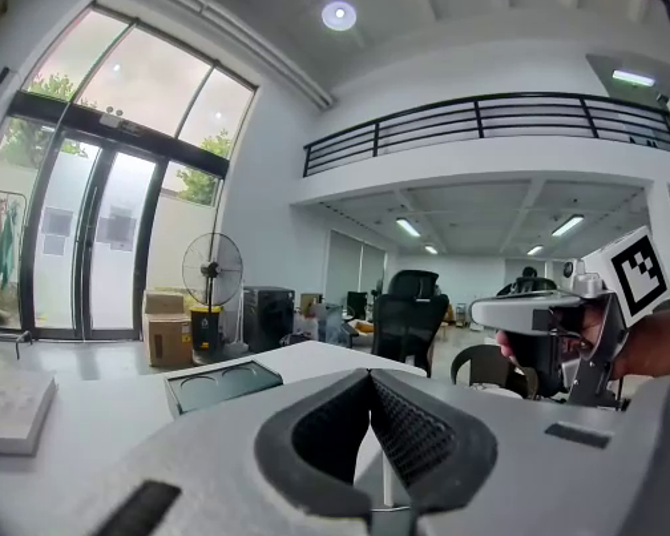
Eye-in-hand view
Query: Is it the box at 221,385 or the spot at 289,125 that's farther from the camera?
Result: the spot at 289,125
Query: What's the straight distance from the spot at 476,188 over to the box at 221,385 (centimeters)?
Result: 359.0 centimeters
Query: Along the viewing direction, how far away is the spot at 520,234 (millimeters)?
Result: 3643 millimeters
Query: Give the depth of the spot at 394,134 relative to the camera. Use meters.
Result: 2.760 meters
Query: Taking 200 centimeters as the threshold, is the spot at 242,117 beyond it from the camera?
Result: yes
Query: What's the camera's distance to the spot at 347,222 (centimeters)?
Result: 528.8 centimeters
